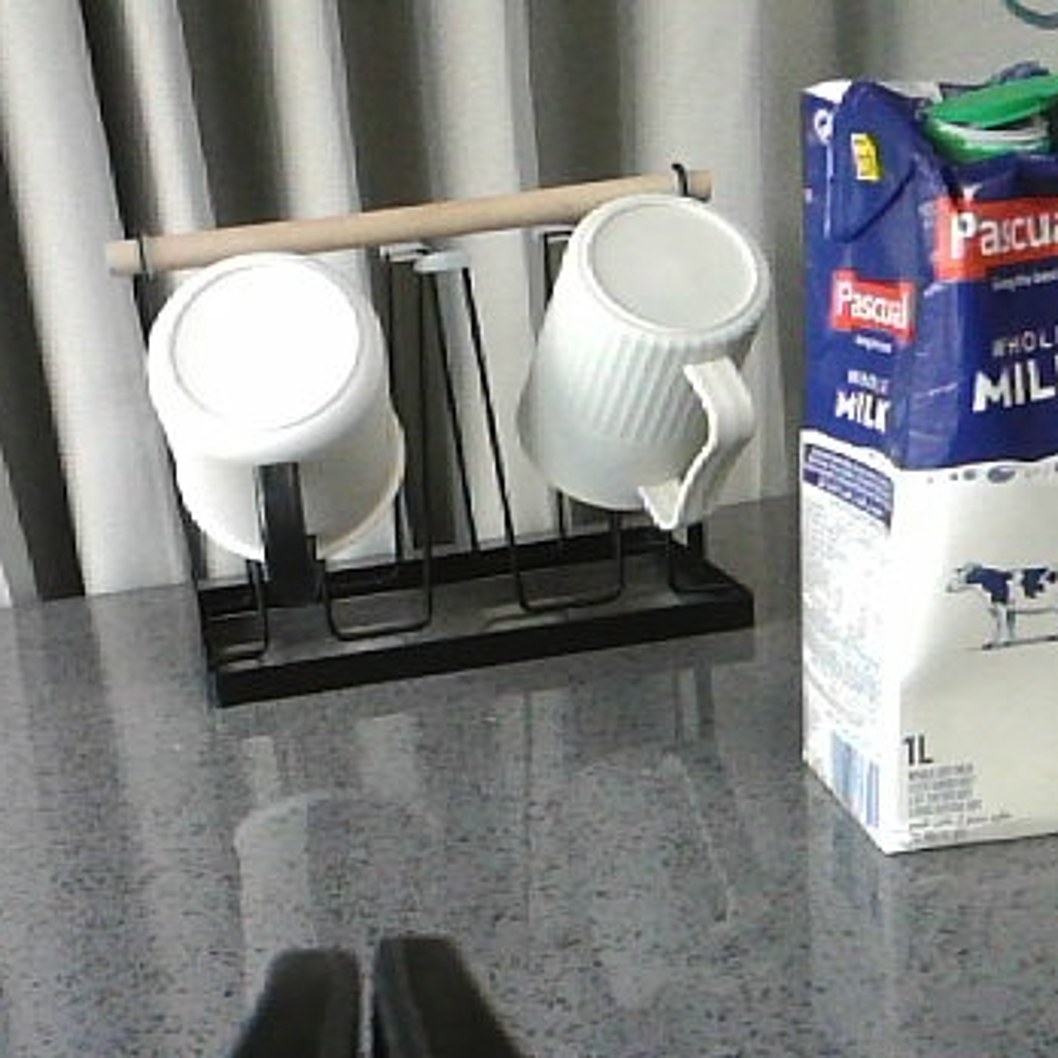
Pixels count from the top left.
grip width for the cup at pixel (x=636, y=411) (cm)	8.0
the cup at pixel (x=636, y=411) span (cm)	11.8
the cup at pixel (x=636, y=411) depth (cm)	55.0
